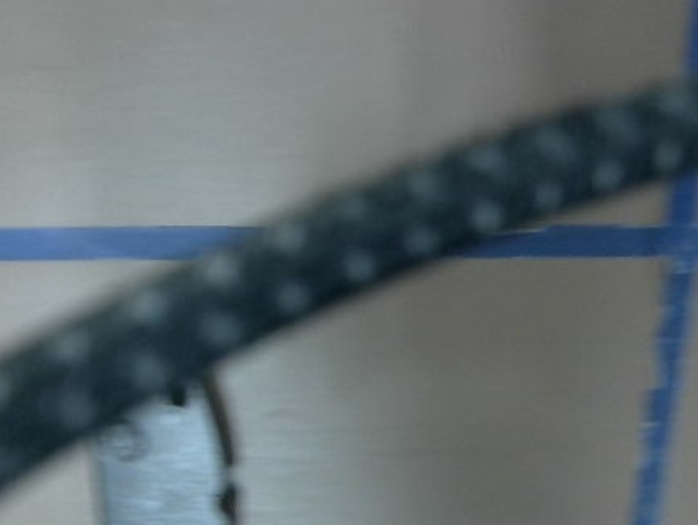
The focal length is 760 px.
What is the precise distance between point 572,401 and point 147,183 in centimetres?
14.5

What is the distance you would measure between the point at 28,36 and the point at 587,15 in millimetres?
154

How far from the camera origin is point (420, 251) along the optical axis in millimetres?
224

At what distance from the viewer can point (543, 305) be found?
0.227 m

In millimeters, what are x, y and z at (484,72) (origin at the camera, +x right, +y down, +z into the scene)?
(38, -53, 213)

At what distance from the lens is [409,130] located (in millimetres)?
217

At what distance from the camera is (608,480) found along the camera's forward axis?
0.788ft

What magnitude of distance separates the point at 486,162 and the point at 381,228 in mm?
35

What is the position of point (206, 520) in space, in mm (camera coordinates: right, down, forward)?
(-45, 82, 238)

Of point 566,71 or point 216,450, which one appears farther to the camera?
point 216,450

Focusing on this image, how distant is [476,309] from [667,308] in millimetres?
57

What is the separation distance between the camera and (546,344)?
23.0 centimetres

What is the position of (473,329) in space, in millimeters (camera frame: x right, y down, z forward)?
(38, 20, 230)

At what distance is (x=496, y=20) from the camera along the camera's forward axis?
0.687 feet

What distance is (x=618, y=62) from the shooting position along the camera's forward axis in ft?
0.690

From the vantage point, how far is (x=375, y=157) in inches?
8.64

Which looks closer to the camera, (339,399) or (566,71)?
(566,71)

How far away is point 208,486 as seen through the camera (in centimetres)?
23.5

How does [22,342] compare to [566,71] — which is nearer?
[566,71]

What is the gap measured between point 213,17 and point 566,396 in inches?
6.02

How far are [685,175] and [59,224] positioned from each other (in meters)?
0.183
